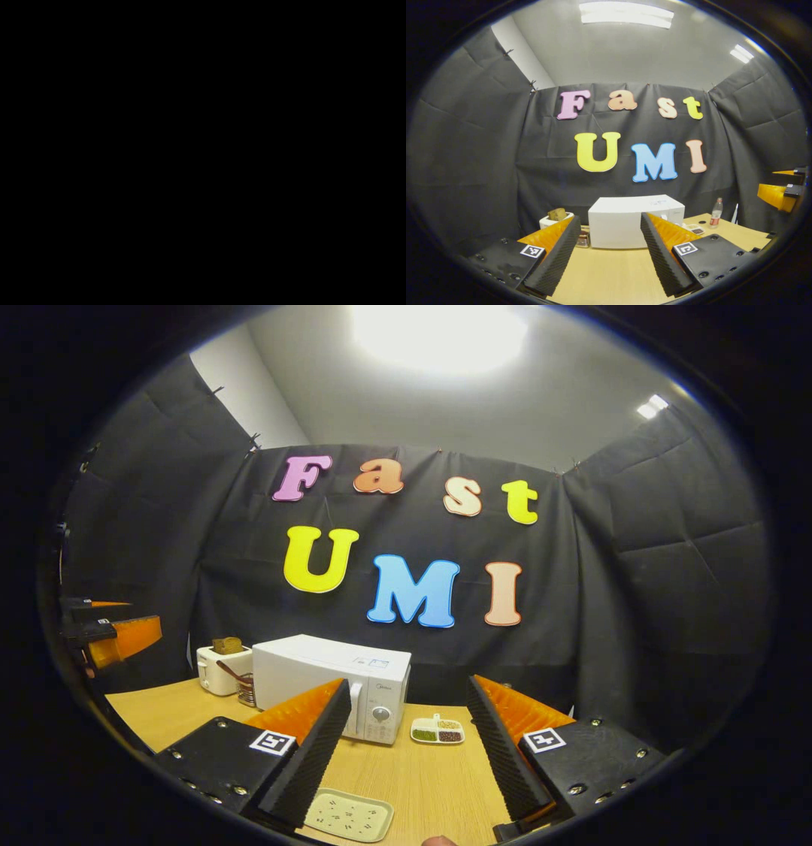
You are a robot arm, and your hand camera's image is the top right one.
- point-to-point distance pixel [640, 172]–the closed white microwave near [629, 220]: 51.9 cm
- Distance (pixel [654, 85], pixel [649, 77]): 140.3 cm
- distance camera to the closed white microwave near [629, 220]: 50.5 cm
